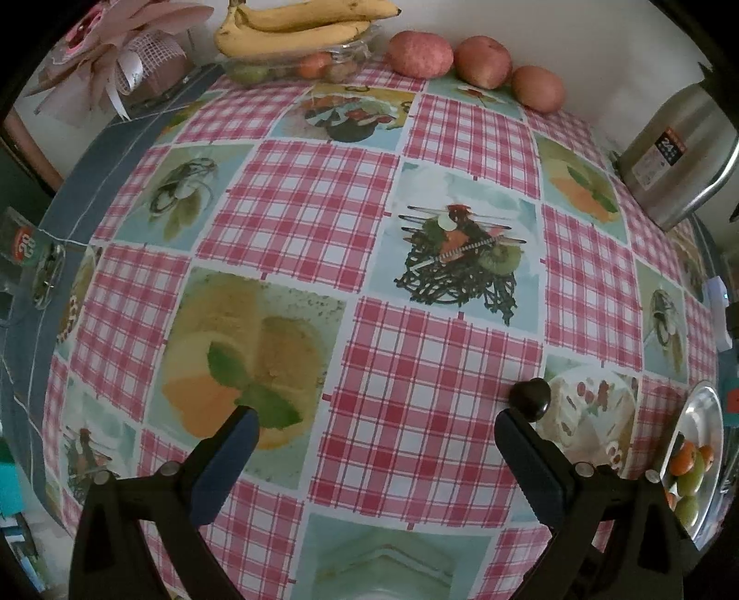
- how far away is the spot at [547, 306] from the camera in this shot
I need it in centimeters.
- About 17.0 cm.
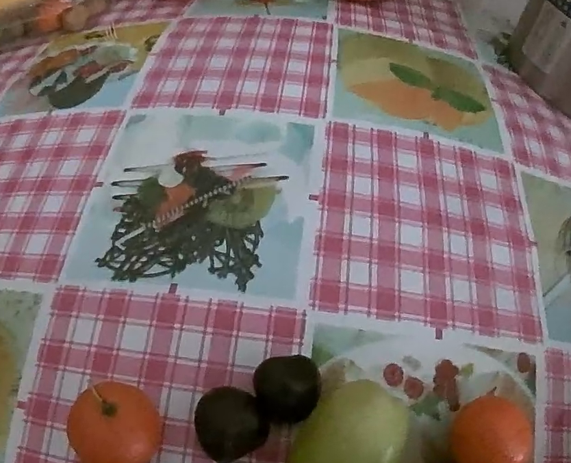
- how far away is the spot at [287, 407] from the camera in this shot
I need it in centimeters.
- About 14.4 cm.
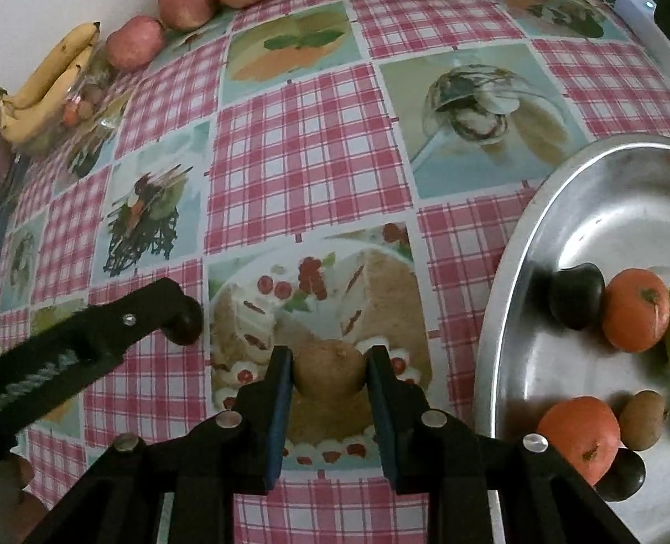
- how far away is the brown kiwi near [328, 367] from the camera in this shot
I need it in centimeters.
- About 11.2 cm.
